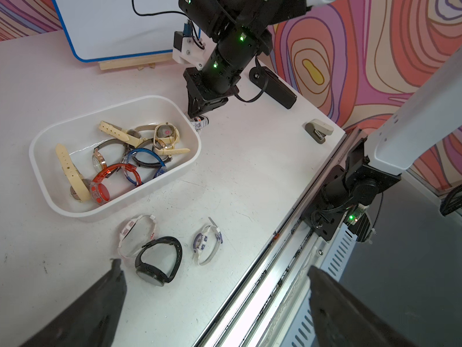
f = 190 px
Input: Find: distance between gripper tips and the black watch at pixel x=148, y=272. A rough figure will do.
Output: About 21 cm.
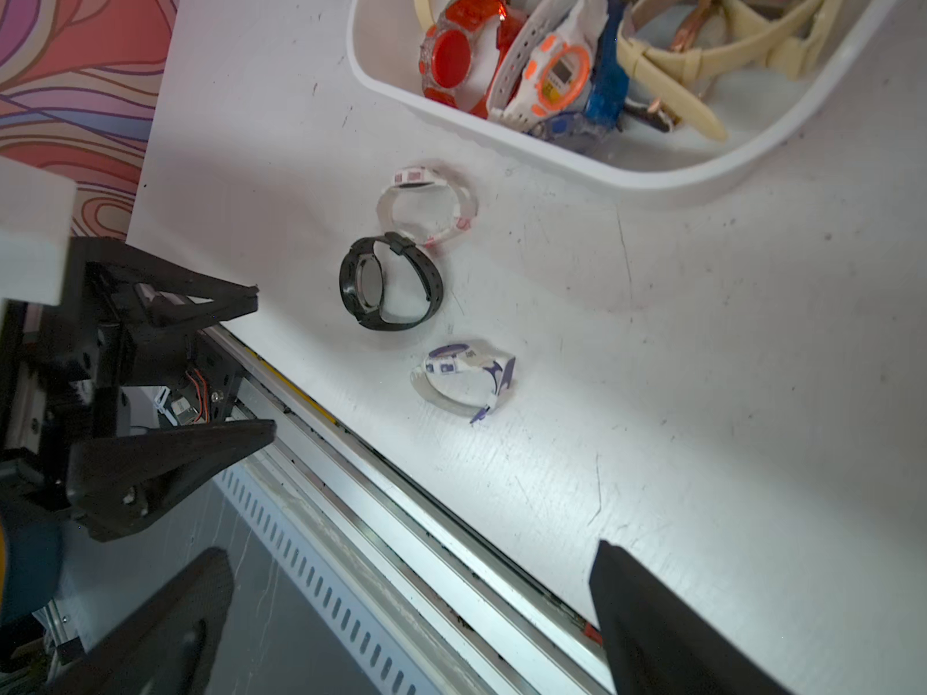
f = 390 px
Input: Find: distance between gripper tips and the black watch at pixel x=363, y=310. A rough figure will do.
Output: About 20 cm.
